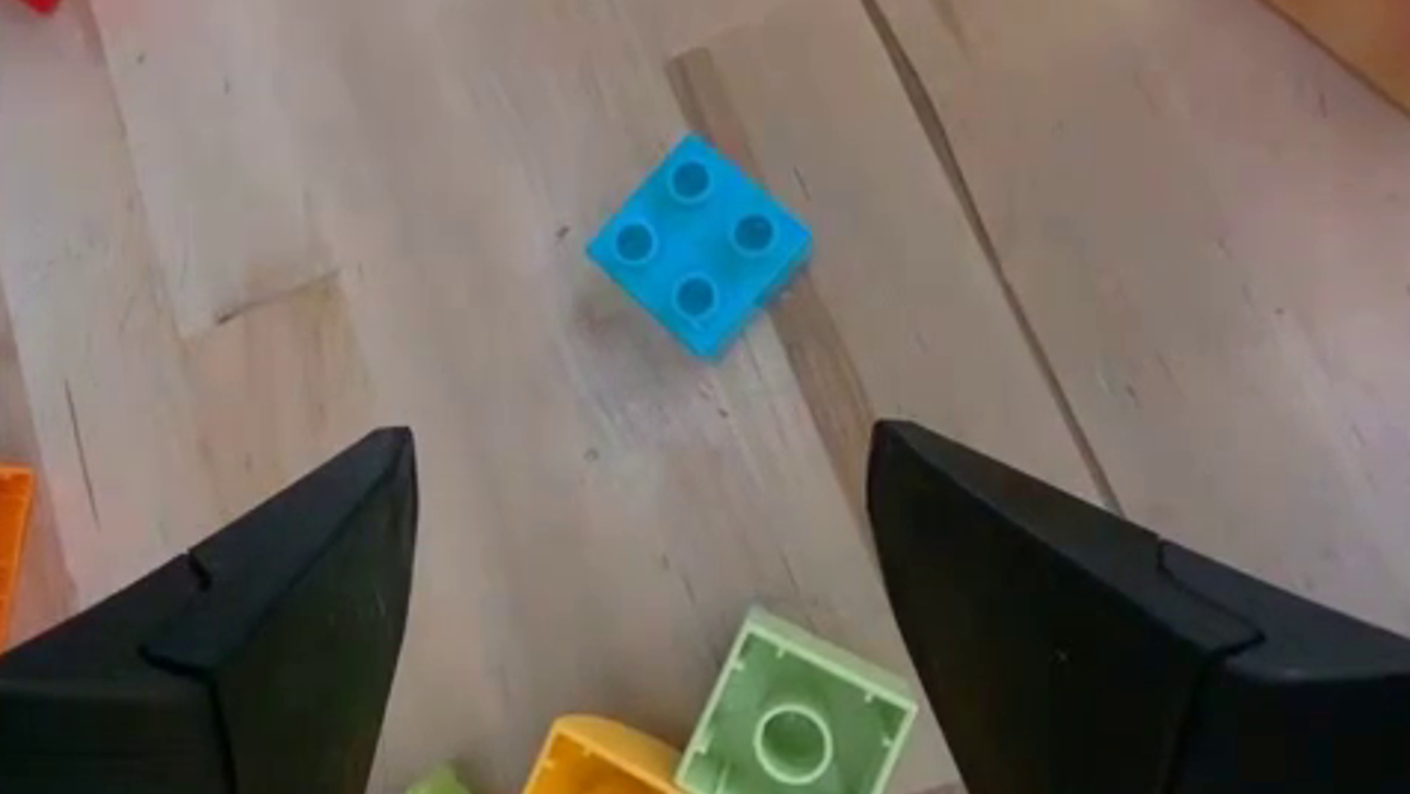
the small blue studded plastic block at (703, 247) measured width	3 cm.
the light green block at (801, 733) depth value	17 cm.
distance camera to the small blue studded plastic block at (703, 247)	18 cm.
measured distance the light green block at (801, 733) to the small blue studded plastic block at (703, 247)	9 cm.
